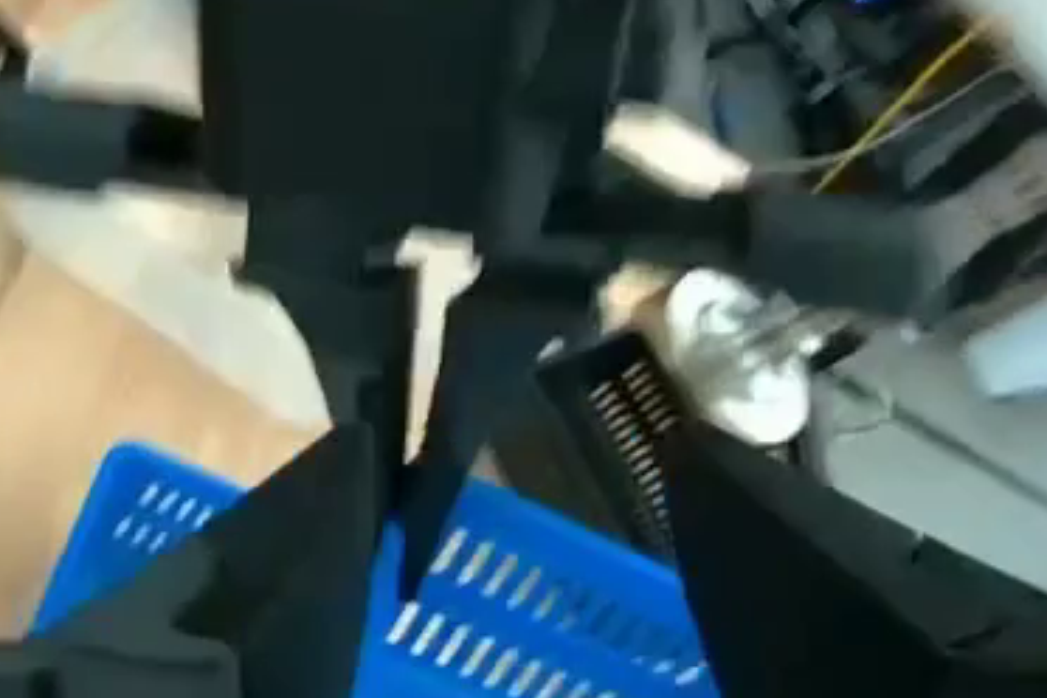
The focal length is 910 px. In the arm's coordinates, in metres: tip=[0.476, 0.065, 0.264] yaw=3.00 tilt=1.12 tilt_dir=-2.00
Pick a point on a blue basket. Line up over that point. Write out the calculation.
Blue basket: at (530, 690)
Spot straight below the gripper: below the image
Gap right in the image ~ 0.092 m
Gap up in the image ~ 0.017 m
Image right, in the arm's axes = (cos(yaw), sin(yaw)) = (cos(3.00), sin(3.00)) = (-0.990, 0.141)
Image up, in the arm's axes = (-sin(yaw), cos(yaw)) = (-0.141, -0.990)
Move = gap right * image right + gap up * image up = 0.092 * (-0.990, 0.141) + 0.017 * (-0.141, -0.990) = (-0.093, -0.004) m
New position = tip + move = (0.476, 0.065) + (-0.093, -0.004) = (0.383, 0.061) m
Distance to move = sqrt((-0.093)**2 + (-0.004)**2) = 0.093 m
Lined up before the move (within 0.02 m)? 0.093 >= 0.02, so no
